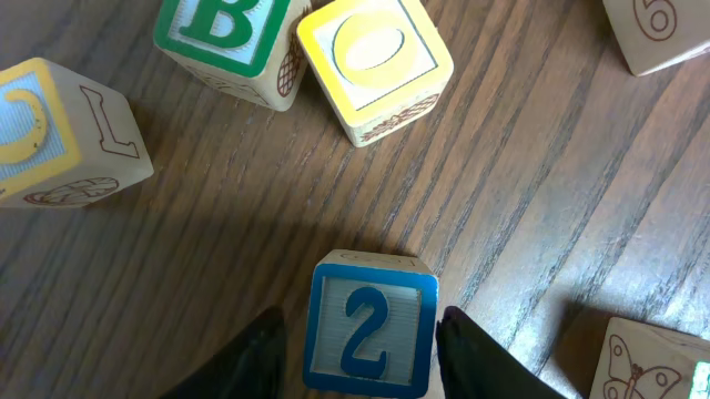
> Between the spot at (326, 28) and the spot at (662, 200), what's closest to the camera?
the spot at (326, 28)
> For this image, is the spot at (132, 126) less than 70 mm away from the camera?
no
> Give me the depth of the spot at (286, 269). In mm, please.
approx. 115 mm
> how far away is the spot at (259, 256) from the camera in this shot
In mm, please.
approx. 115 mm
